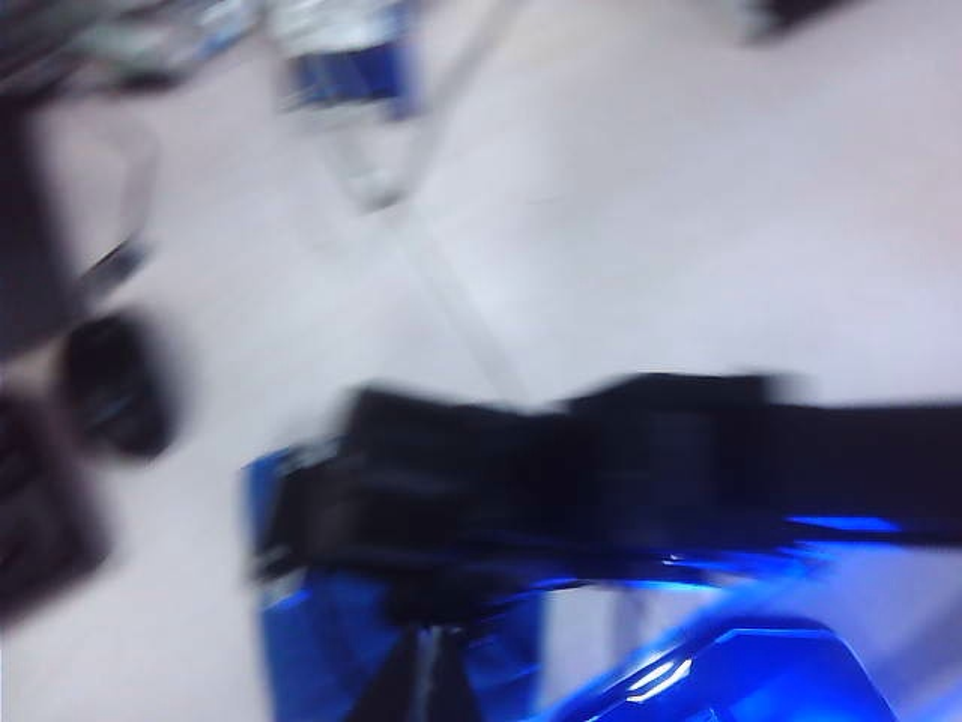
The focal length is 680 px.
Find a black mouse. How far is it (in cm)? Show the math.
Pixel: (121, 384)
Opposite edges: (86, 324), (149, 458)
Size in the image = √((149 - 86)² + (458 - 324)²) = 148 px
Actual size ≈ 10.1 cm
Distance = focal length × actual size / size in the image = 680 × 10.1 / 148 = 46.4 cm
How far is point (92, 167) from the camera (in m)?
0.53
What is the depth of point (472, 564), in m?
0.23
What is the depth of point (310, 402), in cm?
46.4
